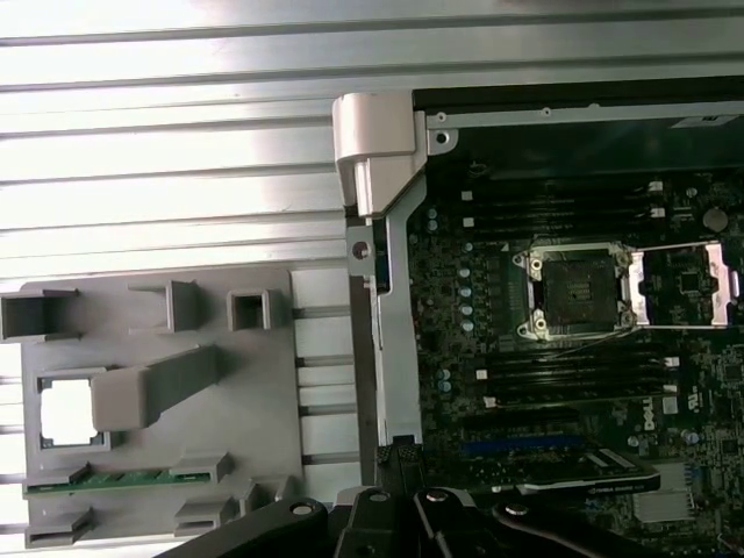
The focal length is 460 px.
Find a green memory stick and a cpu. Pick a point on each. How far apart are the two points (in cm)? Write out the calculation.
Green memory stick: pixel (117, 479), depth ≈ 34.9 cm
Cpu: pixel (69, 409), depth ≈ 35.1 cm
Offset across the image ≈ 6.5 cm
Depth offset = 35.1 - 34.9 = 0.2 cm
Straight-line distance = √(offset across the image² + depth offset²) = √(6.5² + 0.2²) = 6.5 cm
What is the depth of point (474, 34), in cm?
38.9
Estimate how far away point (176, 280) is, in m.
0.374
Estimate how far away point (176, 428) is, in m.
0.367
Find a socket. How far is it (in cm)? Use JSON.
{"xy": [578, 292], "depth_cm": 36.1}
